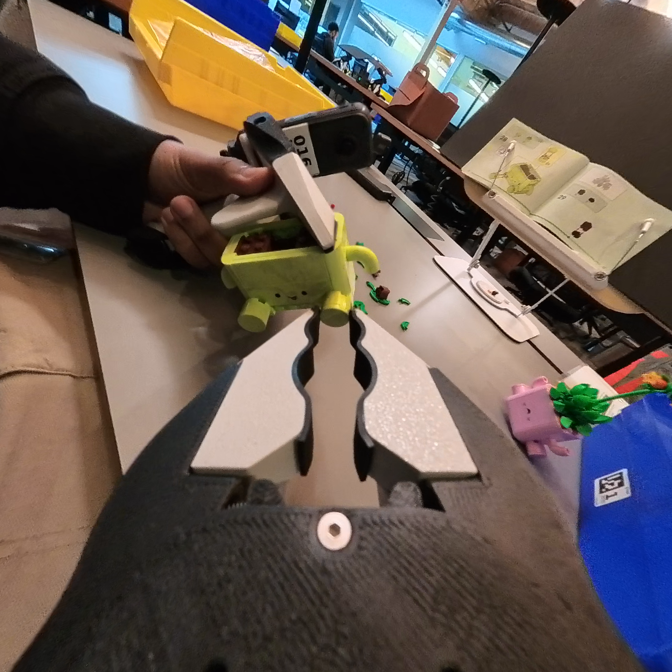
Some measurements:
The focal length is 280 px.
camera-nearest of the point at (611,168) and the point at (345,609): point at (345,609)
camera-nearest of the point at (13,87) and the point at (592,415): point at (13,87)
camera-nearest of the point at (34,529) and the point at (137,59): point at (34,529)
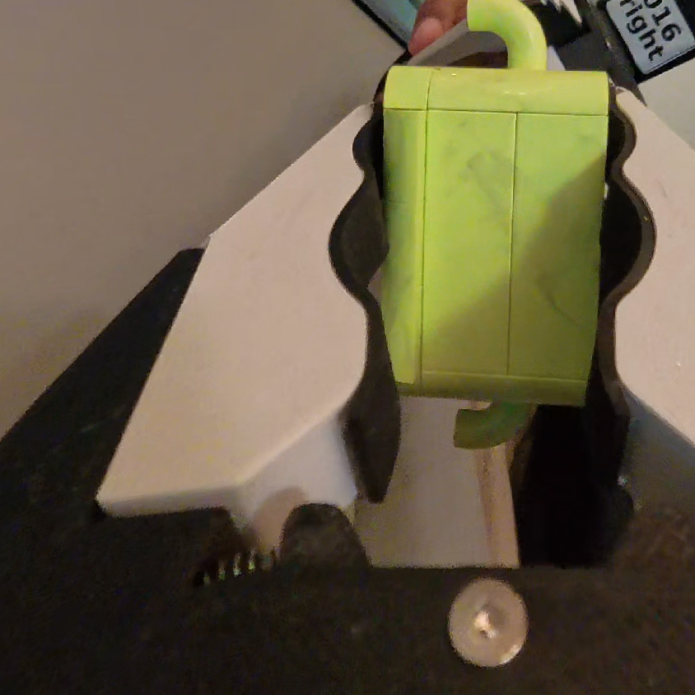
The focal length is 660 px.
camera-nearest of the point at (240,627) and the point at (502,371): point at (240,627)
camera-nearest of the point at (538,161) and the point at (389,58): point at (538,161)
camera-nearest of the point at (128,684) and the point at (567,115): point at (128,684)
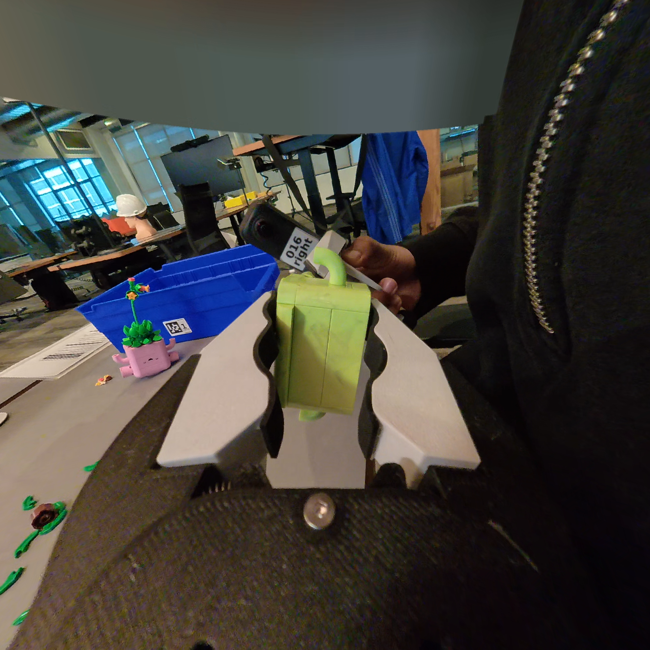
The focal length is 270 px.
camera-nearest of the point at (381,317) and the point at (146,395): point at (381,317)
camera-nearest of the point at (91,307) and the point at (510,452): point at (510,452)
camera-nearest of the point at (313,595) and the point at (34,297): point at (313,595)
